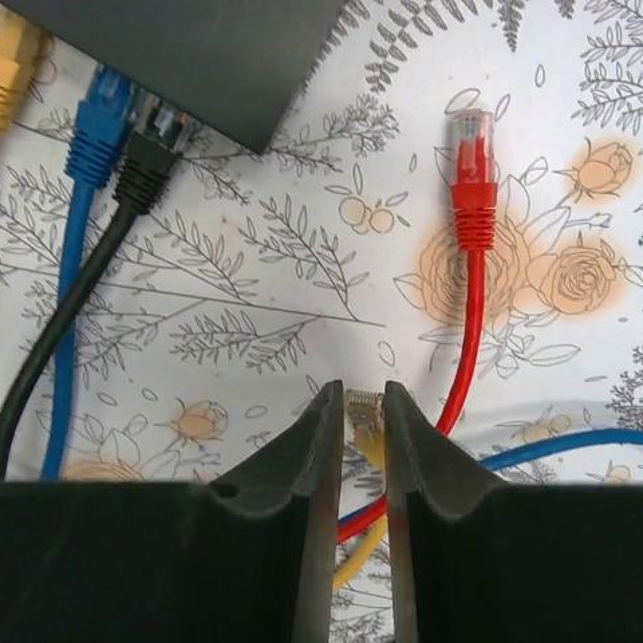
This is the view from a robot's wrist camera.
* **required lateral move for the red plastic plug:** Right.
* **TCP advance needed to reach the red plastic plug:** 0.06 meters.
* **the black adapter block at <229, 60> along-axis offset from fingertips:** 0.06 meters.
* **left/right shift for the black adapter block at <229, 60>:** 0.03 meters to the left.
